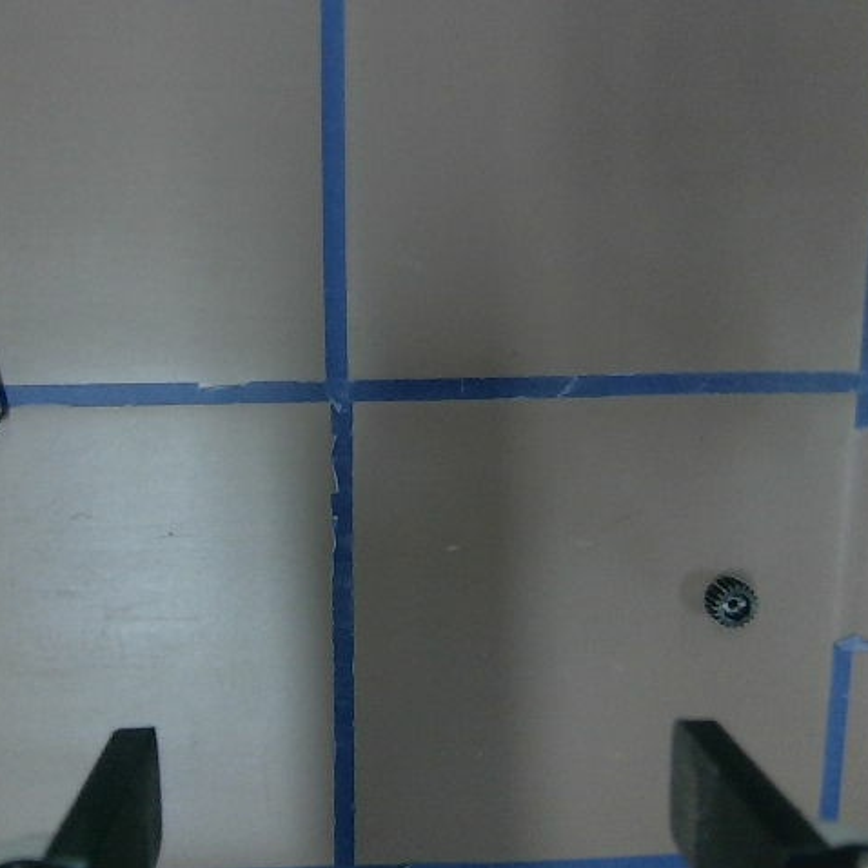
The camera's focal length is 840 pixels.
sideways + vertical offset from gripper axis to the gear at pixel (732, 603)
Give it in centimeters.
Move the gripper 17.0 centimeters right and 4.7 centimeters down.

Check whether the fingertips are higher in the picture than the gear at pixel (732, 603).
No.

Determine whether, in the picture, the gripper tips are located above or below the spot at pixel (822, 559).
The gripper tips appear below the spot at pixel (822, 559) in the picture.

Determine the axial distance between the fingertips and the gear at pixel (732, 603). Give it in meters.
It's 0.236 meters.

